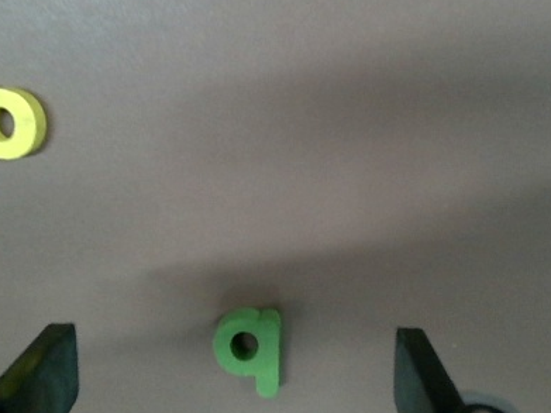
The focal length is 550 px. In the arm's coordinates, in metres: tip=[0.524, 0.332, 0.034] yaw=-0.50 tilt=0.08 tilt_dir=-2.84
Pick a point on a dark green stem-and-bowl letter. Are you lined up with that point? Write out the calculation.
Dark green stem-and-bowl letter: at (248, 343)
Where the gripper would land: (251, 287)
Error right in the image ≈ -0.001 m
Error up in the image ≈ -0.022 m
Image right, in the arm's axes = (cos(yaw), sin(yaw)) = (cos(-0.50), sin(-0.50)) = (0.878, -0.479)
Image up, in the arm's axes = (-sin(yaw), cos(yaw)) = (0.479, 0.878)
Move = error right * image right + error up * image up = -0.001 * (0.878, -0.479) + (-0.022) * (0.479, 0.878) = (-0.011, -0.019) m
Target = tip + move = (0.524, 0.332) + (-0.011, -0.019) = (0.513, 0.313) m
Distance to move = sqrt((-0.011)^2 + (-0.019)^2) = 0.022 m
Lined up (within 0.02 m)? 0.022 >= 0.02, so no
